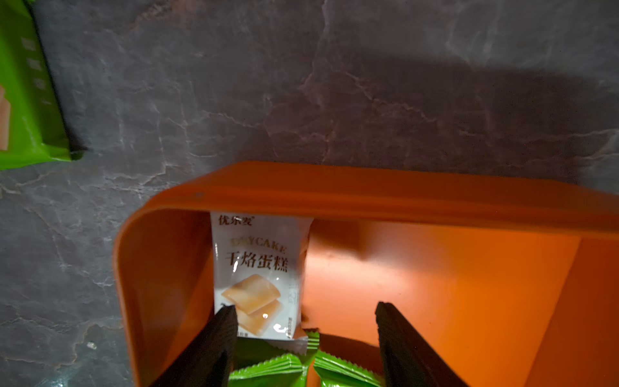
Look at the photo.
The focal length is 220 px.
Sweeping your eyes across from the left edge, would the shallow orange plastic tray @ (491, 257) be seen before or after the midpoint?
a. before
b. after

b.

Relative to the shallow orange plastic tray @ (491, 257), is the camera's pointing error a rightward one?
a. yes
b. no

b.

